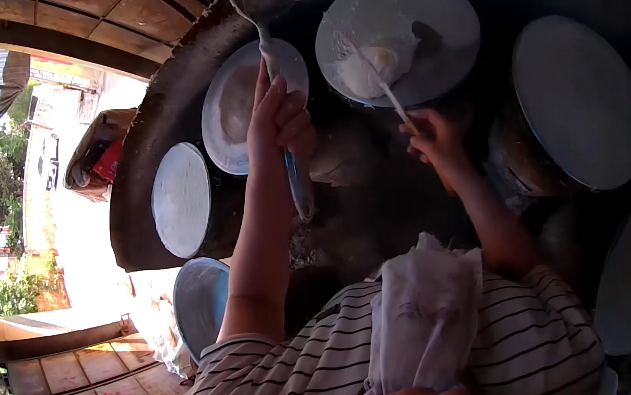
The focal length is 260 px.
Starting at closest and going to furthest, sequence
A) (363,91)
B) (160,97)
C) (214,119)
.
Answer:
(363,91) < (214,119) < (160,97)

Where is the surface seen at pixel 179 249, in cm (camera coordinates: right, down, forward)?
(-43.9, 17.2, 76.4)

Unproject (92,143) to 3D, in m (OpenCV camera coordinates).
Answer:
(-1.524, -0.362, 1.299)

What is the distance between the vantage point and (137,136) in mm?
826

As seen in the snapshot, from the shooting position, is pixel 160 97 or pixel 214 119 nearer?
pixel 214 119

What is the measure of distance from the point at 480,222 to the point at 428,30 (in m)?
0.388

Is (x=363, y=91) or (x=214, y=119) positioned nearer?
(x=363, y=91)

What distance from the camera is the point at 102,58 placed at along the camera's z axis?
1473mm

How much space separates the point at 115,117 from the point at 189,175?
1331 millimetres

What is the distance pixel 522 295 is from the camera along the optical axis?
192 millimetres

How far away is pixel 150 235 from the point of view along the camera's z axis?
3.289ft

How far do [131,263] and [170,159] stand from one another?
516 millimetres

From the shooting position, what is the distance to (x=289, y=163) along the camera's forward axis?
10.95 inches

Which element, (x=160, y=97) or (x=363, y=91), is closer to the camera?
(x=363, y=91)

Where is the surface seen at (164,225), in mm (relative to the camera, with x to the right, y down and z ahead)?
(-523, 100, 806)

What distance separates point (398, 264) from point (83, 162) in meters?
1.951

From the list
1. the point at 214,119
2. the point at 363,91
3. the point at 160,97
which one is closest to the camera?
the point at 363,91

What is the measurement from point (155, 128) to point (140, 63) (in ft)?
3.751

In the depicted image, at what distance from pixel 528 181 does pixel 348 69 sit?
54.2 centimetres

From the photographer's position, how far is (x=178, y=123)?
0.932 meters

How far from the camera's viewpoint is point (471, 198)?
338 millimetres

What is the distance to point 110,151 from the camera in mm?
1425

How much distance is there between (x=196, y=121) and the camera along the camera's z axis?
3.042ft
